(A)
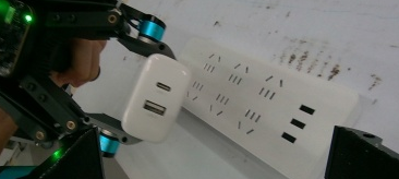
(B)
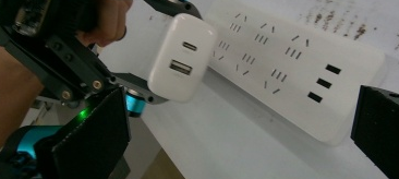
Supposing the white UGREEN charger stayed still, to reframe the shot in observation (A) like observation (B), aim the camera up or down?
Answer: Down.
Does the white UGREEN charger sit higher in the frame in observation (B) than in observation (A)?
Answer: Yes.
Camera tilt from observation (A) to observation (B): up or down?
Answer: Down.
